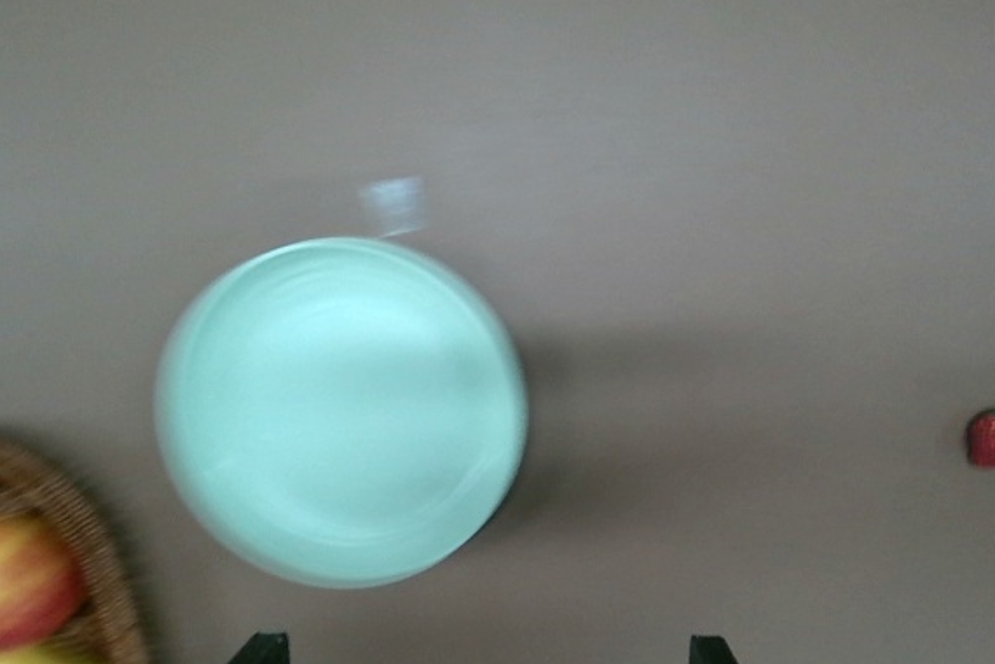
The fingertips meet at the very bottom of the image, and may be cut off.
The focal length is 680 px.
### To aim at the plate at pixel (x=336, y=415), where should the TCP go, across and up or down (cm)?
10.7 centimetres left / 2.9 centimetres up

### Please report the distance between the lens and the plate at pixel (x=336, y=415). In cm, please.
39.7 centimetres

